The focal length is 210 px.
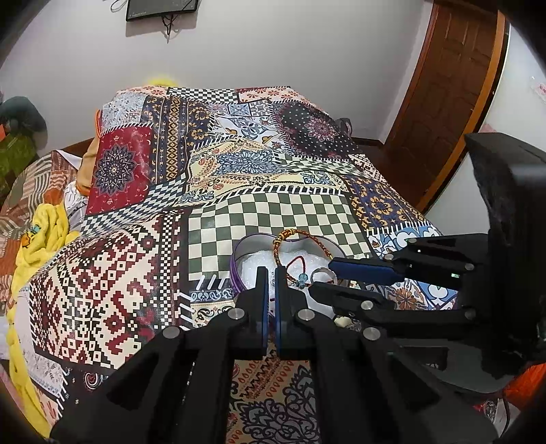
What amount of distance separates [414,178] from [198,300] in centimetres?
198.1

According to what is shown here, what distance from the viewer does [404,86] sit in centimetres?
143.3

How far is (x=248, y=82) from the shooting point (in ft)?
3.787

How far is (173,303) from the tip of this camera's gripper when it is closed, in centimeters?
9.8

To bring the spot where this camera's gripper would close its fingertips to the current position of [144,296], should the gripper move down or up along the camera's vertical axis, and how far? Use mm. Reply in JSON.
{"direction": "down", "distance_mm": 33}

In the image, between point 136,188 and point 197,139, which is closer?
point 136,188

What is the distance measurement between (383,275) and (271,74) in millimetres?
1443

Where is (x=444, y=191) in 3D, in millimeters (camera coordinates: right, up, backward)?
(1002, 172, -918)

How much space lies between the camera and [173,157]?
409 millimetres

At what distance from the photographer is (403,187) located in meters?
1.627

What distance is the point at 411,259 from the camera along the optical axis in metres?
0.121

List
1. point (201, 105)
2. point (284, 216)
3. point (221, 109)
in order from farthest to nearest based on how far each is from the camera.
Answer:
1. point (221, 109)
2. point (201, 105)
3. point (284, 216)

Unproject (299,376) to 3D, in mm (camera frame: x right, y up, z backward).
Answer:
(19, -116, -124)

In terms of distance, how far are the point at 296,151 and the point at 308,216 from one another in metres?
0.326

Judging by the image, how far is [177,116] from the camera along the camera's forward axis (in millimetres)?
433

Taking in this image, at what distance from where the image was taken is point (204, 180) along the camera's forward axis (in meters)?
0.325

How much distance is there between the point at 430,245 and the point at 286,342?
128mm

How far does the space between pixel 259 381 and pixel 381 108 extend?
222.1 centimetres

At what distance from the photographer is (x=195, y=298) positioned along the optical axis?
0.162 m

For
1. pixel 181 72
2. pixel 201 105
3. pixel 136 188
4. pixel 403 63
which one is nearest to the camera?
pixel 136 188

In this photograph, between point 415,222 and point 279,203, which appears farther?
point 415,222

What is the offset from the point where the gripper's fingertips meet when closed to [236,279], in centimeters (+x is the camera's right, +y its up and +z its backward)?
(-2.7, -0.9, -2.0)

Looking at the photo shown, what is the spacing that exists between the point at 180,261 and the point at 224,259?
0.043 metres

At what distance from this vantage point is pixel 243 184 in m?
0.260

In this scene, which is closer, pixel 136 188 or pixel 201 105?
pixel 136 188

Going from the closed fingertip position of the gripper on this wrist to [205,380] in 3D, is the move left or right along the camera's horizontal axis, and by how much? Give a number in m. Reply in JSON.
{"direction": "left", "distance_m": 0.019}

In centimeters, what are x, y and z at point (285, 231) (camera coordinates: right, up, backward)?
(1.0, -0.9, -17.8)
